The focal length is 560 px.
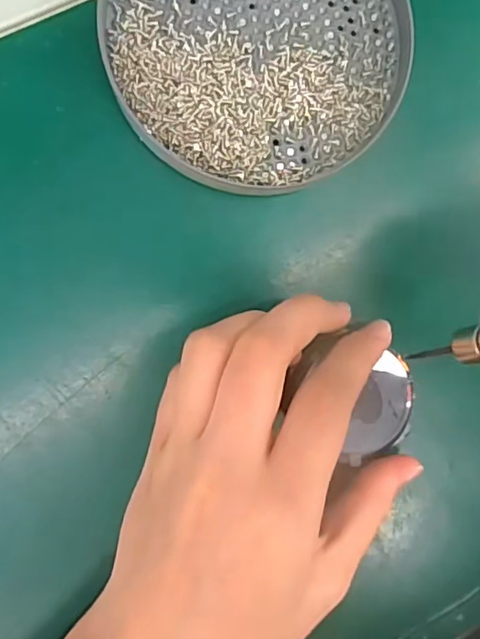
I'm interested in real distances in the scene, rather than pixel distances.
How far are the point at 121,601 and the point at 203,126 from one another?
16.6 cm

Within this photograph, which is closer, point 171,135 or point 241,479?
point 241,479

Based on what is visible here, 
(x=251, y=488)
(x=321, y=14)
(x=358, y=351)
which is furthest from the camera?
(x=321, y=14)

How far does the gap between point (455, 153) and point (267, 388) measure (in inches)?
5.28

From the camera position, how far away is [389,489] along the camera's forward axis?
205 millimetres

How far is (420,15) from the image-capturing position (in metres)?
0.220

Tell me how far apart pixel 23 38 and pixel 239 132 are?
0.290ft

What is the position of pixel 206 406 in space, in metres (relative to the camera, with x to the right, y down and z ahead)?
(-0.010, 0.027, 0.175)

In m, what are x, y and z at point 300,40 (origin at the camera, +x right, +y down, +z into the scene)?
(0.023, -0.108, 0.208)

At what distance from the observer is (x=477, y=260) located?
23.0 cm

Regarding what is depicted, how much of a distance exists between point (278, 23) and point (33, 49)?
0.093 meters

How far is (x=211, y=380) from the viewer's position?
176mm

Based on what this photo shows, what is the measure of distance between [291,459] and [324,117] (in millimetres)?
129

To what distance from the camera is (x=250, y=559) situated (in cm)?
16.3

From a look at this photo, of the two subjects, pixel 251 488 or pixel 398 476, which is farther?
pixel 398 476

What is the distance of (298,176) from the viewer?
8.20 inches

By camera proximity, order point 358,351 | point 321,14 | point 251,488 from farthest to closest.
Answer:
point 321,14 → point 358,351 → point 251,488

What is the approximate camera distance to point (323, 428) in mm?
172

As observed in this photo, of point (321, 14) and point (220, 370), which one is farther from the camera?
point (321, 14)

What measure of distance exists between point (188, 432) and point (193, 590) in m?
0.046

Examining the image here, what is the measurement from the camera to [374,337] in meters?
0.197

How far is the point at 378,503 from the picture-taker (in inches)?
8.01

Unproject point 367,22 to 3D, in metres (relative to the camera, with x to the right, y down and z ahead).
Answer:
(0.050, -0.117, 0.211)
